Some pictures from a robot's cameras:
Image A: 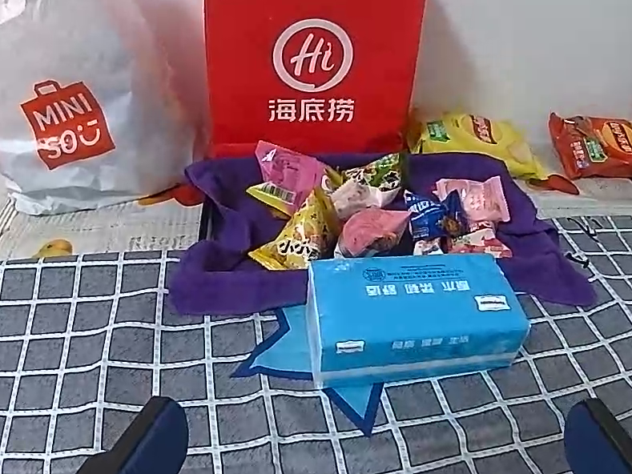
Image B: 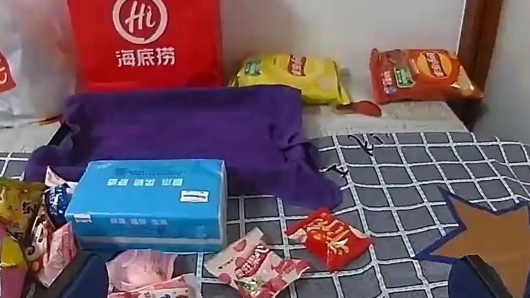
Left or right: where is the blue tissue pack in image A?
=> right
